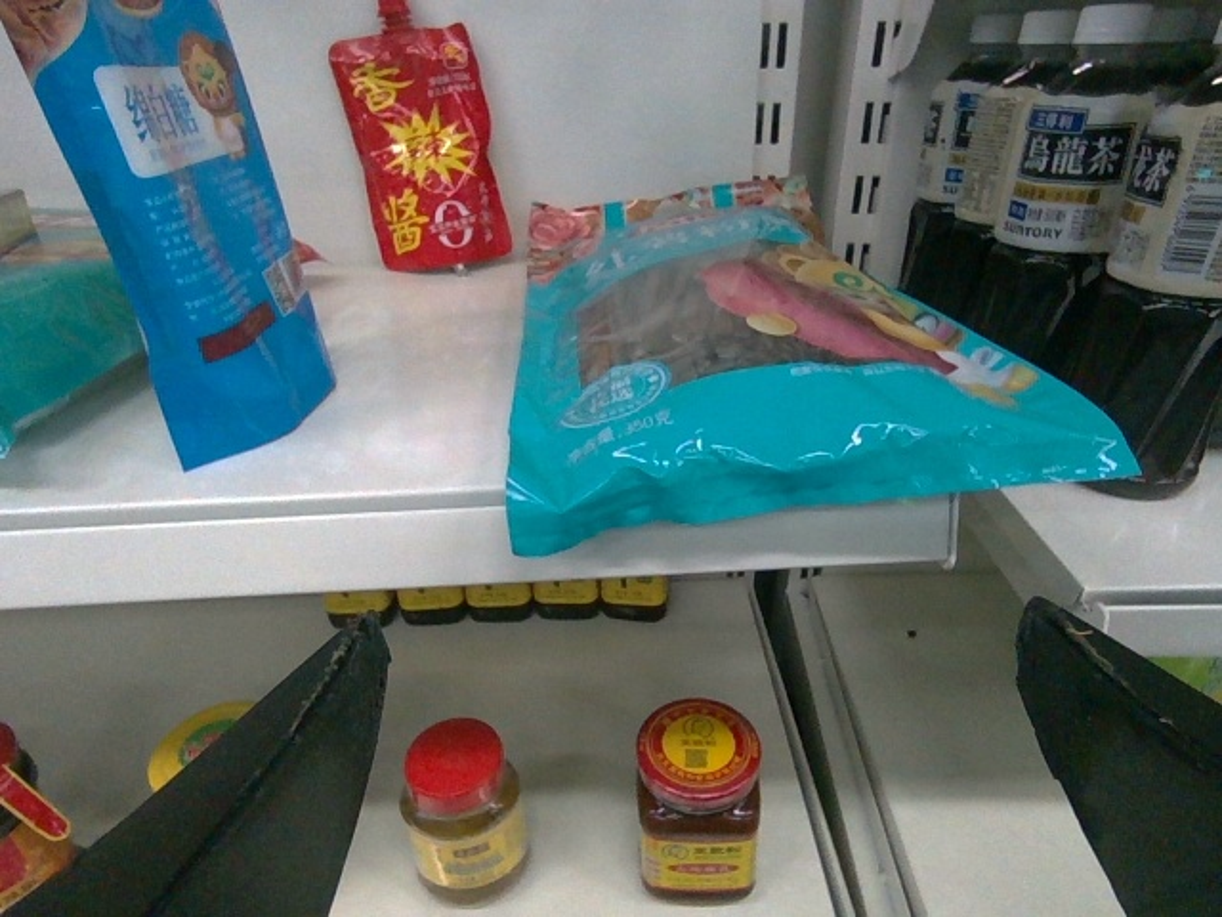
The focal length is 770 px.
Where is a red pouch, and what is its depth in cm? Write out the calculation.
Pixel: (417, 153)
Edges: (358, 151), (491, 117)
Size in pixels = √((491 - 358)² + (151 - 117)²) = 137 px
Real size ≈ 9.4 cm
Depth = focal length × real size / size in pixels = 770 × 9.4 / 137 = 52.8 cm
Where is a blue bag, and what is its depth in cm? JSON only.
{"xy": [184, 213], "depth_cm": 27.0}
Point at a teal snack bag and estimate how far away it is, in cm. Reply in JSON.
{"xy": [764, 365], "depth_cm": 28.0}
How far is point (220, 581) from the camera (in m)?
0.29
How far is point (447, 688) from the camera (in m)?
0.63
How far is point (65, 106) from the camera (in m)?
0.23
